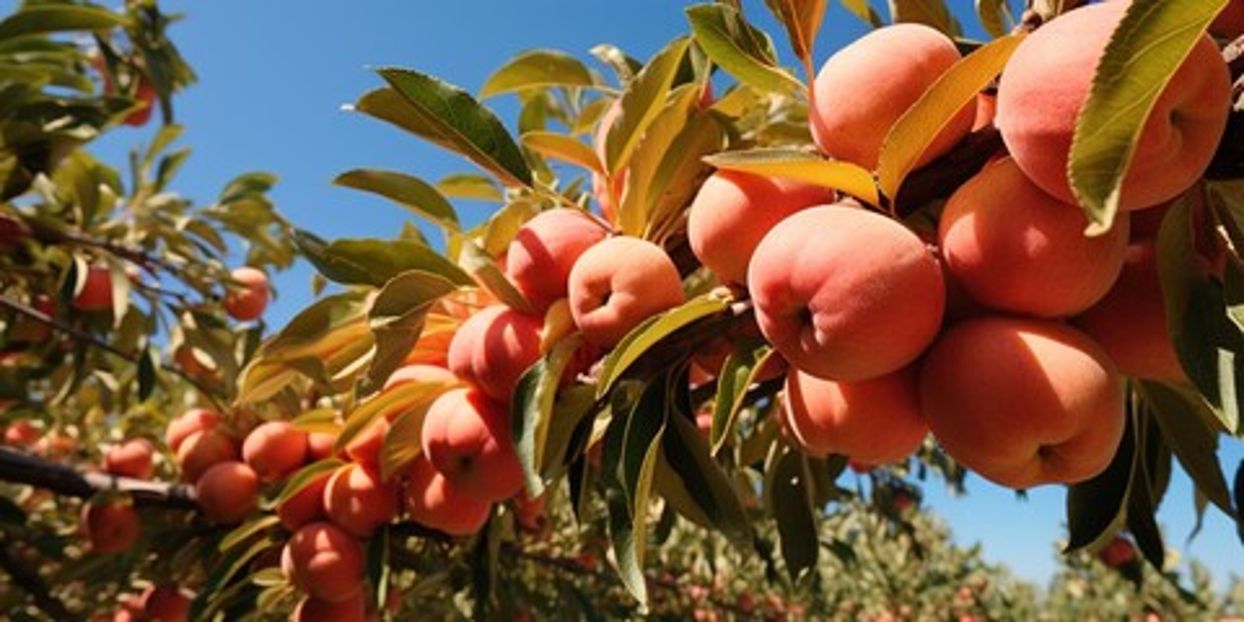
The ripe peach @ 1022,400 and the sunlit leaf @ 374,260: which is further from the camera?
The sunlit leaf is deeper.
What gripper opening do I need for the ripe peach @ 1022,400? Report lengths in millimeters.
Close to 69 millimeters.
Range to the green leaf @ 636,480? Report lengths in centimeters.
43.3 centimeters or so.
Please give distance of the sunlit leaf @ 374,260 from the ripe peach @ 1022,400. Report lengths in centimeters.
It's about 32.4 centimeters.
